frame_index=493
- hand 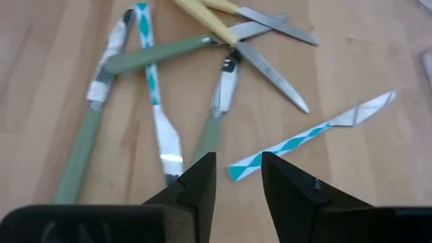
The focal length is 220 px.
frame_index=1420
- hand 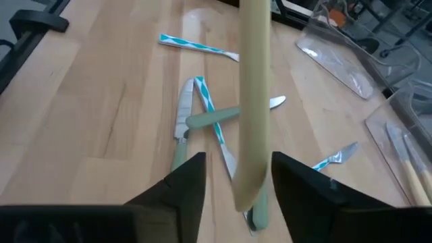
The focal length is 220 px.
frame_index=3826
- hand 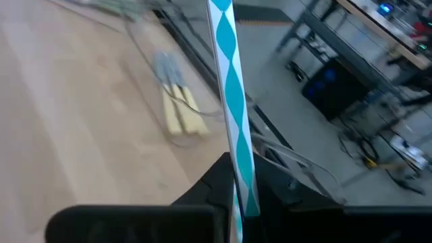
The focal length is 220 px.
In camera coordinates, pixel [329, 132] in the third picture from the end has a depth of 23 centimetres.
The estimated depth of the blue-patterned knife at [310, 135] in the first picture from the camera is 21 centimetres.
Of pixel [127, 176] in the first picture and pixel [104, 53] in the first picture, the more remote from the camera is pixel [104, 53] in the first picture.
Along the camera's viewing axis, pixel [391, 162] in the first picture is 23 centimetres out.
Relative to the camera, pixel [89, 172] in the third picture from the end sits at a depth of 18 centimetres.
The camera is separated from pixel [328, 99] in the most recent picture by 230 centimetres.
